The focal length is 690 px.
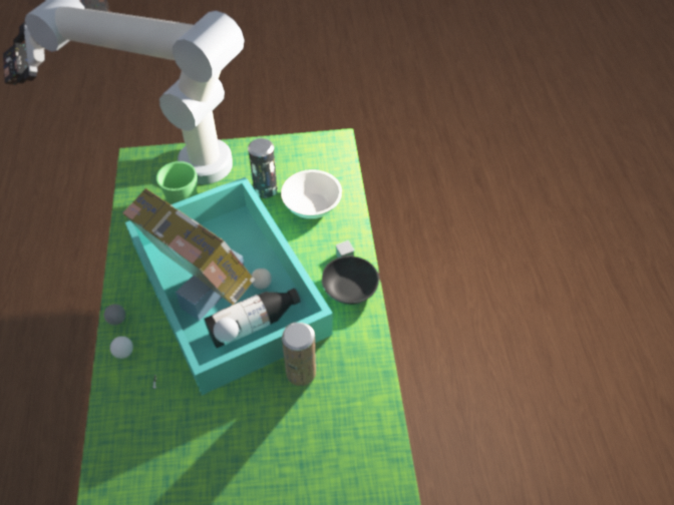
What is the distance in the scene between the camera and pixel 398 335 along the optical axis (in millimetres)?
2375

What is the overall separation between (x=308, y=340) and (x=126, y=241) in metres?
0.516

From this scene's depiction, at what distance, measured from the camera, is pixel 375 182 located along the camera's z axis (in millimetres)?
2812

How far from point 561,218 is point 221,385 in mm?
1858

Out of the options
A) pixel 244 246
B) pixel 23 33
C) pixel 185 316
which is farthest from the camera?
pixel 23 33

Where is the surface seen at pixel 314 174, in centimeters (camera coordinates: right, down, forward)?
(-4.9, -16.6, 148.1)

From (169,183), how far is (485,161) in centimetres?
175.1

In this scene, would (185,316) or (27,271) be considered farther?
(27,271)

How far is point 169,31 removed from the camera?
1.265m

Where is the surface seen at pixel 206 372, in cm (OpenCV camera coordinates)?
(-22.1, 20.2, 115.6)

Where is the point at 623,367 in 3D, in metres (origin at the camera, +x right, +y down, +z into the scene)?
(0.933, 0.375, 2.304)

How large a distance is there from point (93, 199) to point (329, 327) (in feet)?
5.988

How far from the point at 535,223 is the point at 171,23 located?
5.862 ft

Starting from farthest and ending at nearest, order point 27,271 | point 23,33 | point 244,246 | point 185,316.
point 27,271
point 23,33
point 244,246
point 185,316

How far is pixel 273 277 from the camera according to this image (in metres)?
1.357

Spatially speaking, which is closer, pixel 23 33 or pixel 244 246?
pixel 244 246

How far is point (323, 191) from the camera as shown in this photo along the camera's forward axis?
148.6 cm

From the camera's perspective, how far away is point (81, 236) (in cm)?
264.0

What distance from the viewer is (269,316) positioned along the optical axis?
1249mm

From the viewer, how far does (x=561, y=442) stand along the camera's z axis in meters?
2.146

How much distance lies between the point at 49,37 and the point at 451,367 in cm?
155.3

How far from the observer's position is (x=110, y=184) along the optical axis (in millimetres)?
2809

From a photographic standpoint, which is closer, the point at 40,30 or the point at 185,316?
the point at 185,316
